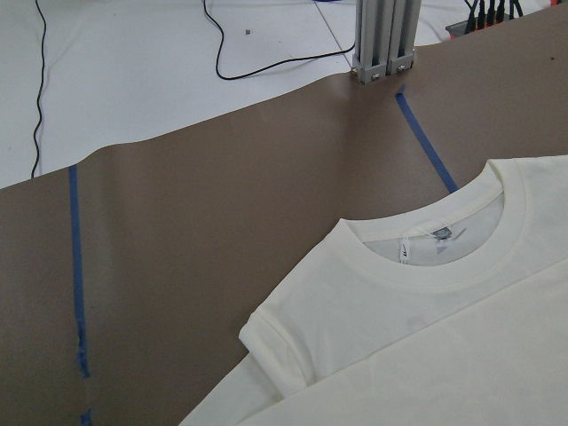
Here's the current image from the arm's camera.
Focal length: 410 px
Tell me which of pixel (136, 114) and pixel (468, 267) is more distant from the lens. pixel (136, 114)
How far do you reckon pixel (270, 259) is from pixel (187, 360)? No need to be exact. 121 millimeters
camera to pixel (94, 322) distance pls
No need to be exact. 405 millimeters
